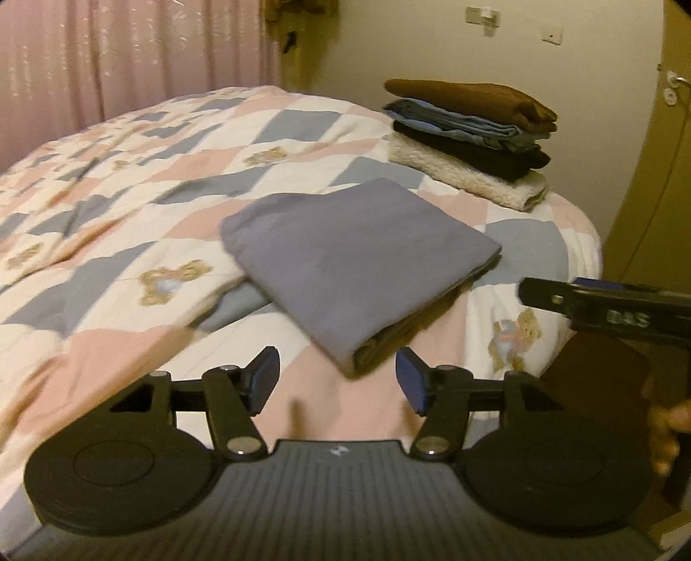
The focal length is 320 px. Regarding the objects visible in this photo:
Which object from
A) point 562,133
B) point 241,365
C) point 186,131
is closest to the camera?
point 241,365

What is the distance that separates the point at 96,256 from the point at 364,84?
1941 millimetres

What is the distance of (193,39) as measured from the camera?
1363 mm

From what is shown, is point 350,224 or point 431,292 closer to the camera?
point 431,292

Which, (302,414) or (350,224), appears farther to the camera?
(350,224)

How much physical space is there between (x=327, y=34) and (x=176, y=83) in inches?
41.80

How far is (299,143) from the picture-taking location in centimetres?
61.1

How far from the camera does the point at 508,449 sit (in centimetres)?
5.4

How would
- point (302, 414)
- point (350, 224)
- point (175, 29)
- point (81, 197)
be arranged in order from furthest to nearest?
1. point (175, 29)
2. point (81, 197)
3. point (350, 224)
4. point (302, 414)

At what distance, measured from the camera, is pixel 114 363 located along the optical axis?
0.207 m

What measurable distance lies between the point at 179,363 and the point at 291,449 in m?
0.201

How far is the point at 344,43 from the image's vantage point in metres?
1.713

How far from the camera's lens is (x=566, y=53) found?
841mm

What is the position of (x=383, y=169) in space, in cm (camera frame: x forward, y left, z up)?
(50.7, -7.2, 17.5)

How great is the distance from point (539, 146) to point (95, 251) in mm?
743

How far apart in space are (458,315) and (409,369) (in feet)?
0.507

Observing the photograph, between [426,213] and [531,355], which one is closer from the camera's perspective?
[531,355]

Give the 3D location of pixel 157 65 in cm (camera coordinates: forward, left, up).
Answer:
(132.5, 103.4, 119.8)

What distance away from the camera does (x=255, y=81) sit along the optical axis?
1.769m

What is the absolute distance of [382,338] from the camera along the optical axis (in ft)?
0.740

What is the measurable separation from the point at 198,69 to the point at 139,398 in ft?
6.788

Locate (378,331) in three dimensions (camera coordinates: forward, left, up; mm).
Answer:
(224, -28, -40)

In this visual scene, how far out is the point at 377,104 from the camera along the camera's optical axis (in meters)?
1.784
